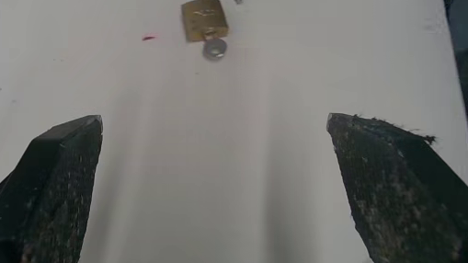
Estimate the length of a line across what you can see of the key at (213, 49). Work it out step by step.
True span ≈ 1.3 cm
Edge pixels: (203, 49), (226, 49)
Span in the image = 226 - 203 = 23 px
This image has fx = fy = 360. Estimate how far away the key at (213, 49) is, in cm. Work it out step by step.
Depth = focal length × true span / span in the image = 360 × 1.3 / 23 = 20.3 cm
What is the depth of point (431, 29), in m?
0.200
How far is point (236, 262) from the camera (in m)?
0.145
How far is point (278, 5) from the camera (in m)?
0.215
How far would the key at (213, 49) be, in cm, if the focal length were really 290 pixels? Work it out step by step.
Depth = focal length × true span / span in the image = 290 × 1.3 / 23 = 16.4 cm
